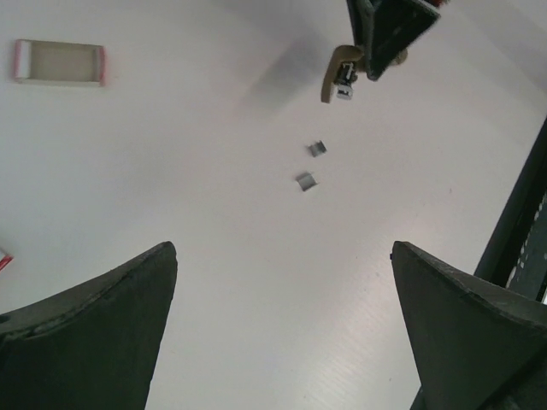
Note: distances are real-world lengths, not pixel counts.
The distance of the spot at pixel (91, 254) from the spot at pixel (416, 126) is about 358 millimeters.
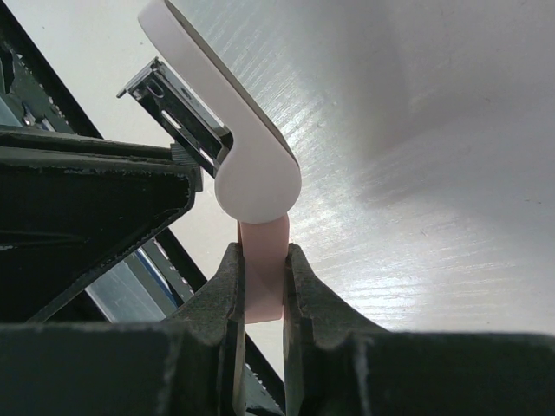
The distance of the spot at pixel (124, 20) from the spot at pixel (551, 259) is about 210 millimeters.
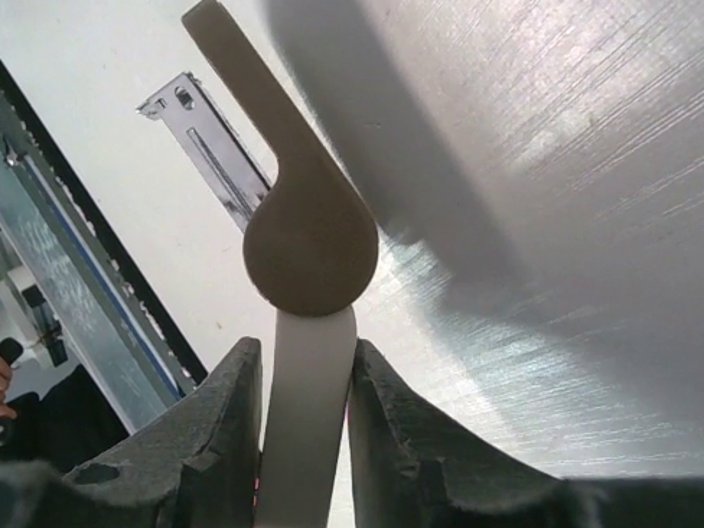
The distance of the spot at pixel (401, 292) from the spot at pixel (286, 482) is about 54 millimeters.
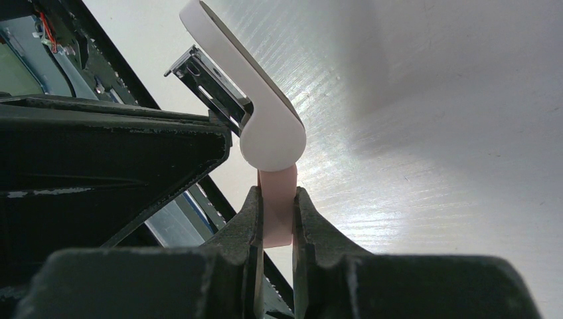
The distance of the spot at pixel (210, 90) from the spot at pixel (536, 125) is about 112 millimeters.
